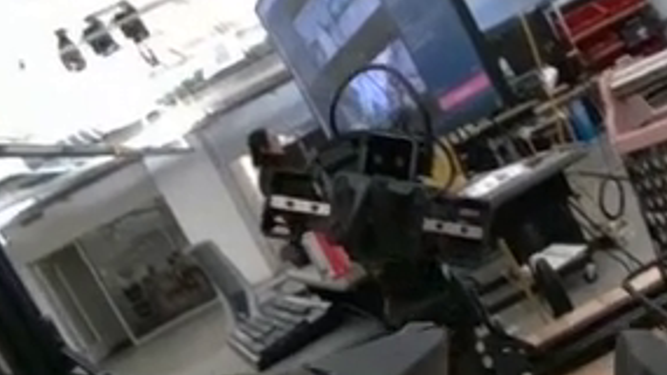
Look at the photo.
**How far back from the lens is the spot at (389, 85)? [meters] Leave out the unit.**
1.24

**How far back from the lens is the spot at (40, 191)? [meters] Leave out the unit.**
4.76

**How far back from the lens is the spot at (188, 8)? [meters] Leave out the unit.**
4.91

